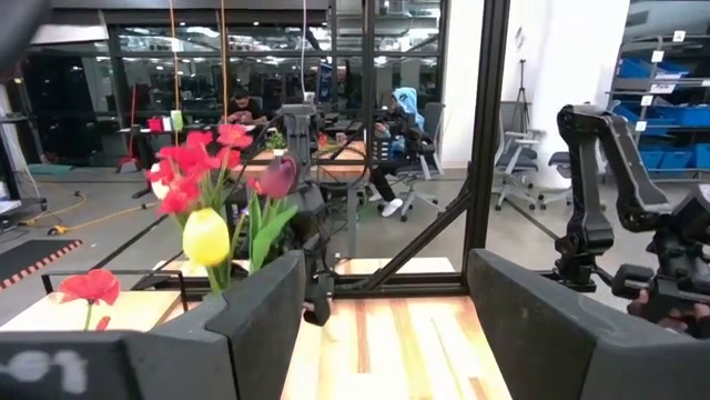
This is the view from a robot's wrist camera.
[request] Is the spot at pixel <595, 326> less than 4.1 cm from the camera? (yes/no)
[reply] No.
[request] how much further is the spot at pixel <463, 338> than the spot at pixel <322, 206> from the cam
Use a full sentence.
[reply] Compared with the spot at pixel <322, 206>, the spot at pixel <463, 338> is farther from the lens by 13.5 cm.
[request] Could you figure out which of the spot at pixel <43, 219> and the spot at pixel <397, 276> is farther away? Use a full sentence.
[reply] Of the spot at pixel <43, 219> and the spot at pixel <397, 276>, the one with the larger depth is the spot at pixel <43, 219>.
[request] Need the farther of the spot at pixel <113, 261> and the spot at pixel <381, 290> from the camera. Use a full sentence.
[reply] Of the spot at pixel <113, 261> and the spot at pixel <381, 290>, the camera is farther from the spot at pixel <113, 261>.
[request] Estimate, in the real 3D scene, the distance from the spot at pixel <322, 206> to the spot at pixel <397, 276>. Use a full sentence.
[reply] The distance from the spot at pixel <322, 206> to the spot at pixel <397, 276> is 38.3 cm.
[request] How far does the spot at pixel <381, 290> sit from the spot at pixel <43, 219>? Use a full sentence.
[reply] The estimated distance from the spot at pixel <381, 290> to the spot at pixel <43, 219> is 409.1 cm.
